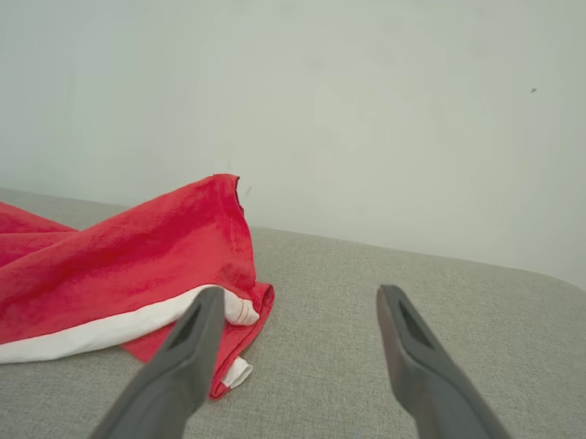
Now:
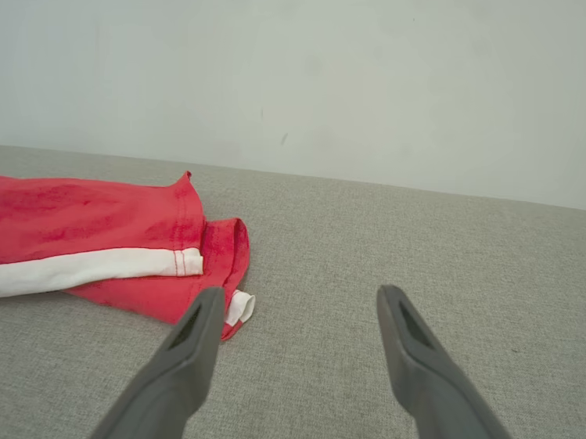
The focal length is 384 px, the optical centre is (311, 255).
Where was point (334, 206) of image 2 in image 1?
[289, 260]
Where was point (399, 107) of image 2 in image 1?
[356, 169]
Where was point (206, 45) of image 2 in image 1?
[178, 102]
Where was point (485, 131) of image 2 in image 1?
[433, 194]
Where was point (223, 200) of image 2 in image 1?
hidden
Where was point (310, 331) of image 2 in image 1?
[256, 385]
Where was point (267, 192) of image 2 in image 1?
hidden
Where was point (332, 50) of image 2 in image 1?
[295, 115]
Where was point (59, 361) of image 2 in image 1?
[4, 412]
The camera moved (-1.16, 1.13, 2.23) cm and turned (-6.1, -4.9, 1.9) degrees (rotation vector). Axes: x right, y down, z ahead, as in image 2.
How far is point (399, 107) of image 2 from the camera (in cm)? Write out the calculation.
In image 1: (356, 169)
Lens distortion: small
Without the rotation = (356, 169) rotated by (6.1, 4.9, -1.9) degrees = (388, 121)
Shift in y = 121 − 107 = 14 px
Pixels from centre = 121 − 255 = -134 px
Depth = (focal length × move down − pixels from centre × move ahead) ÷ shift = (384 × 1.13 − (-134) × 2.23) ÷ 14 = (433.92 − (-298.82)) ÷ 14 = 732.74 ÷ 14 = 52.3 cm
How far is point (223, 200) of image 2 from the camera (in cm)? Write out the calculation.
In image 1: hidden, so can't triangulate
Depth by eye ≈ 36.2 cm
